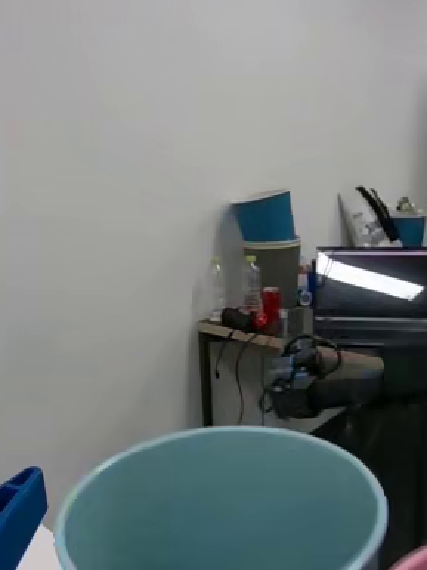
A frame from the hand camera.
**Question:** how much behind the spot at (67, 384) is the spot at (408, 253)
(Unit: metres)
**Answer:** Around 0.24m

**Question:** how much behind the spot at (98, 42) is the spot at (396, 12)
(Unit: metres)
**Answer:** Around 1.15m

**Question:** distance from camera to the spot at (169, 348) (metres)?
**Answer:** Around 1.77m

**Question:** Checking: how far is the spot at (160, 57) from my camera right now (metres)?
**Answer:** Around 1.67m

**Question:** Depth estimate for the spot at (169, 58), please. (Unit: metres)
**Answer:** Around 1.69m

